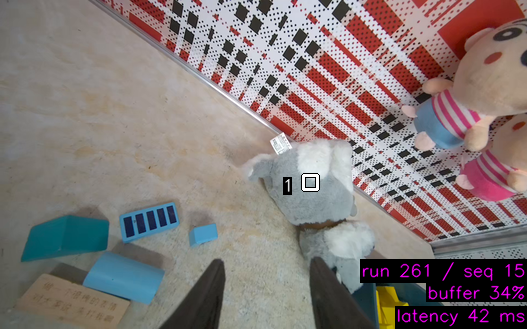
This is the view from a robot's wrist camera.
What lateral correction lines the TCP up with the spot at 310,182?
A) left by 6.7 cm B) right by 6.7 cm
B) right by 6.7 cm

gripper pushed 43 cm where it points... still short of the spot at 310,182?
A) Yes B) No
B) No

